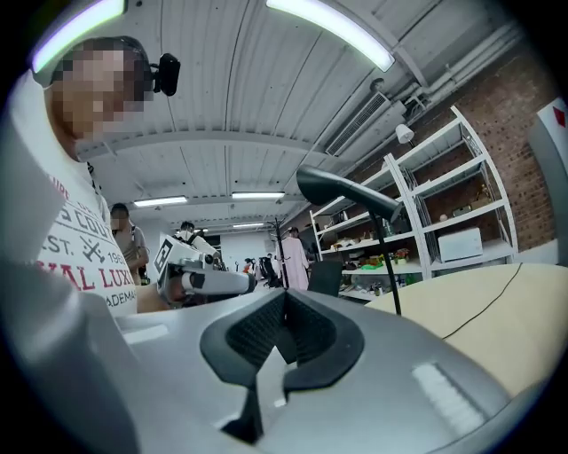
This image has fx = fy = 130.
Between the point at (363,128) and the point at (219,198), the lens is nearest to the point at (363,128).
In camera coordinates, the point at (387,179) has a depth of 5.4 ft.
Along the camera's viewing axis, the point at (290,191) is 12.8 ft out.
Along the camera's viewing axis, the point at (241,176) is 8.9 ft out.
